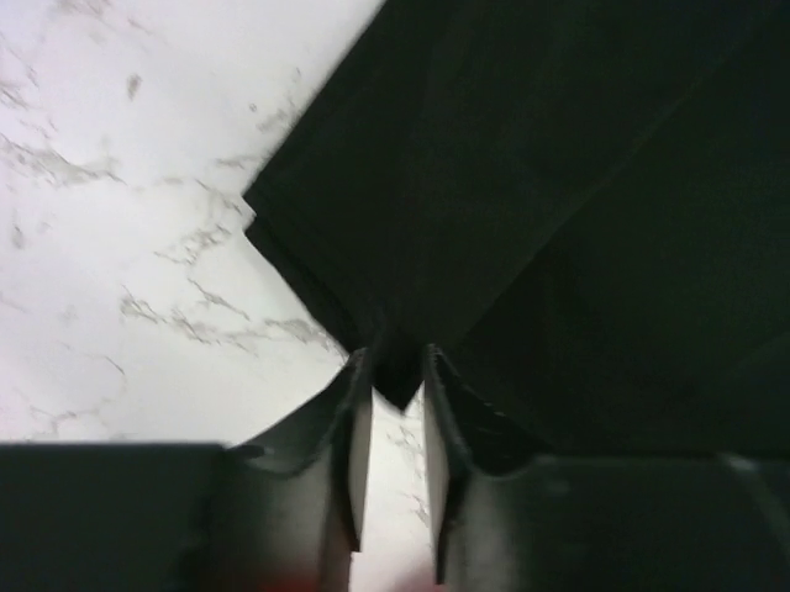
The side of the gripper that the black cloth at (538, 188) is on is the right.
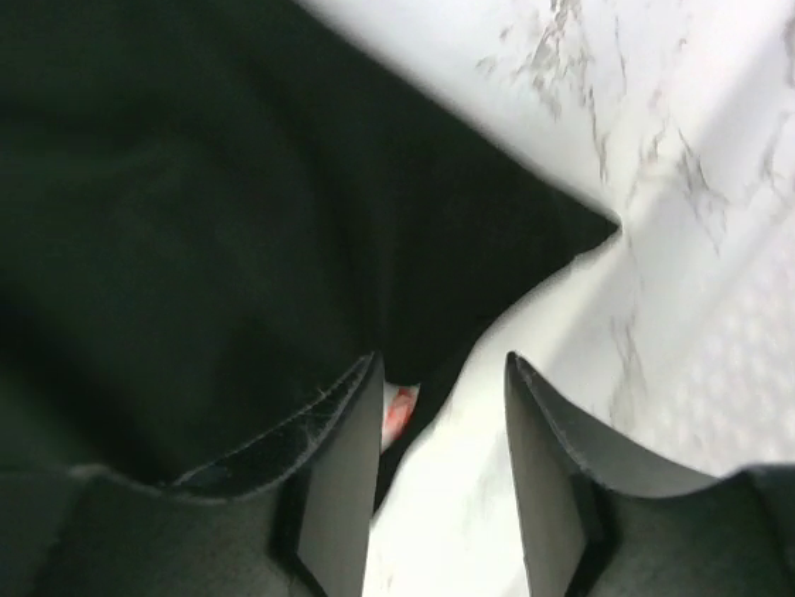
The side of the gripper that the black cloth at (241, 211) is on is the left.
